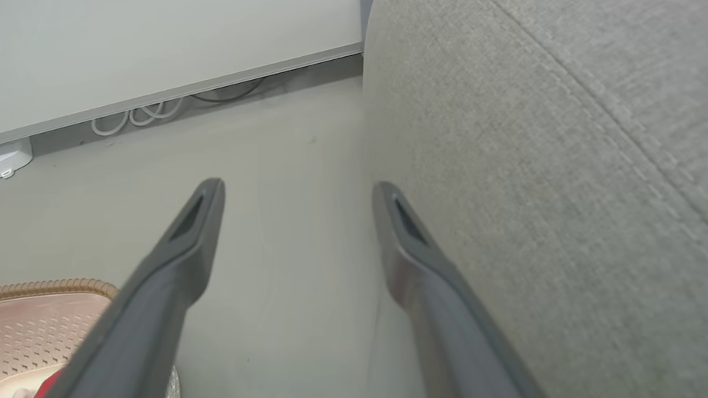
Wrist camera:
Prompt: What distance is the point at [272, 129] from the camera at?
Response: Roughly 62.0 centimeters

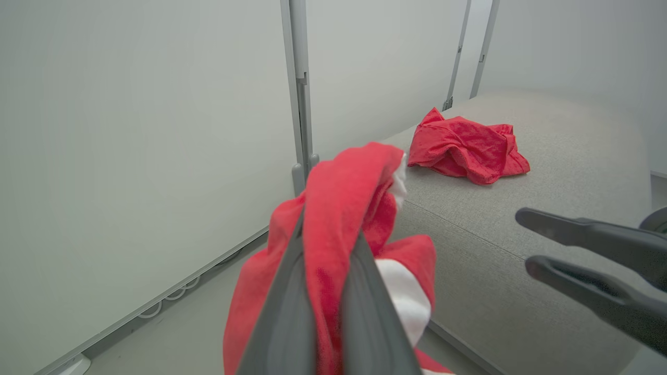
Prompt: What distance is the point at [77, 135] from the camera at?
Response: Roughly 40.1 centimeters

